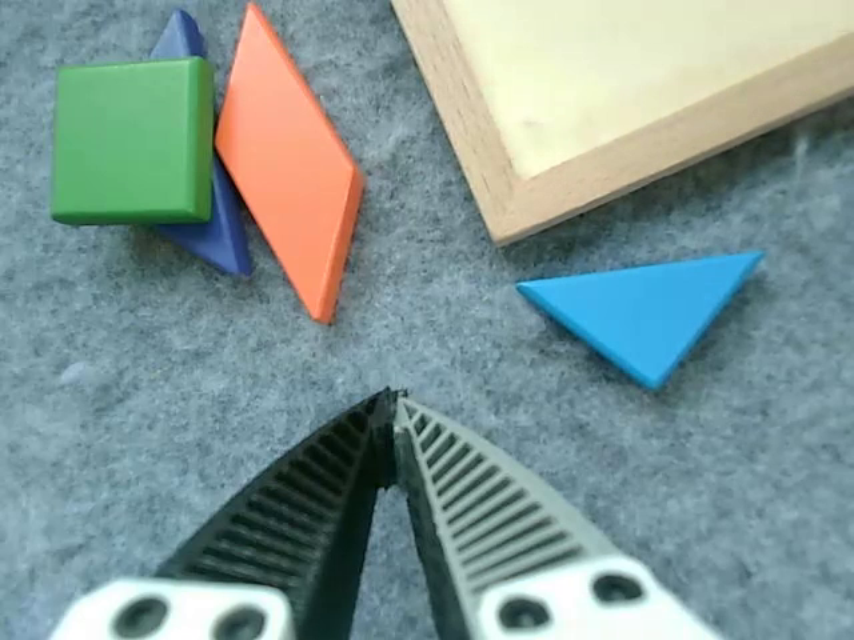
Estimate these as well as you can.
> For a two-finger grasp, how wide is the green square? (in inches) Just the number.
1.4
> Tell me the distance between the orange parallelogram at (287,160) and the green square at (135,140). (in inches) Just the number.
1.3
